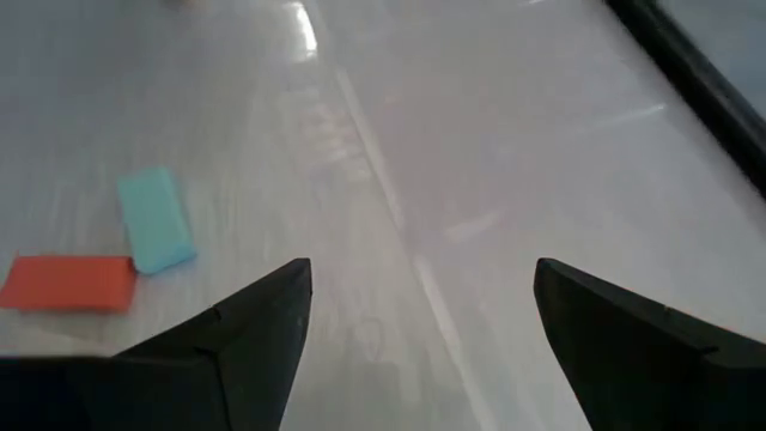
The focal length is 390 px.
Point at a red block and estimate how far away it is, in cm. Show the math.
Location: (52, 281)
Edges: (68, 256), (68, 309)
Apparent size = 309 - 256 = 53 px
True size ~ 3.0 cm
Depth = focal length * true size / apparent size = 390 * 3.0 / 53 = 22.1 cm
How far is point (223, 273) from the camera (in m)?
0.234
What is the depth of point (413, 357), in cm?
22.1
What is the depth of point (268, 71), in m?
0.297
